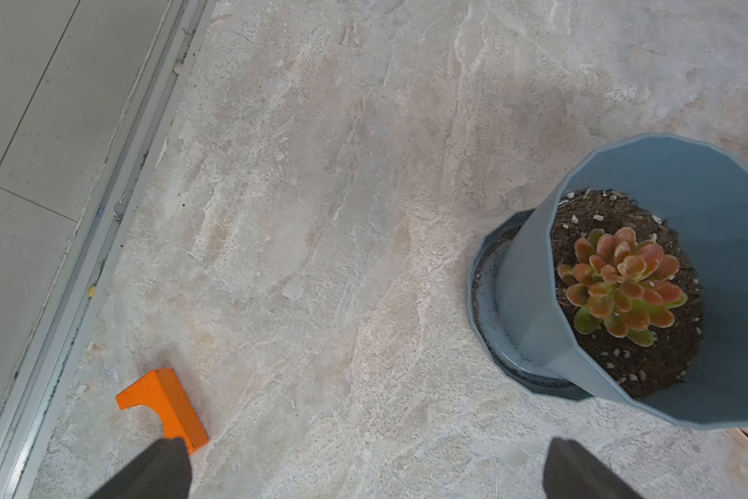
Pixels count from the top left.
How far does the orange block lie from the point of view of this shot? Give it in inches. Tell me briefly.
Roughly 10.5 inches from the viewpoint.
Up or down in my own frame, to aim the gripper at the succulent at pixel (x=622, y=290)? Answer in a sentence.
Shift down.
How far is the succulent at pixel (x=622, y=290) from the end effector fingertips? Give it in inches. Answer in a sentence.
It's 7.7 inches.
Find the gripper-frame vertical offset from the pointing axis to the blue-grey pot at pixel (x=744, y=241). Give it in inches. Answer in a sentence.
Move 0.8 inches down.
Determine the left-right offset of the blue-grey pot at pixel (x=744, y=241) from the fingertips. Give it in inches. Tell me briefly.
Best guess: 8.5 inches to the right.
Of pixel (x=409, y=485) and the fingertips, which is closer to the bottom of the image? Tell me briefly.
Pixel (x=409, y=485) is nearer the bottom of the image than the fingertips.
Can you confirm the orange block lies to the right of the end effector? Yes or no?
No
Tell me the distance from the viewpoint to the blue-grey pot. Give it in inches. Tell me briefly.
Around 8.9 inches.
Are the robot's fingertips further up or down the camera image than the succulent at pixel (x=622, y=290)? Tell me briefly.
The robot's fingertips are further down in the camera image.
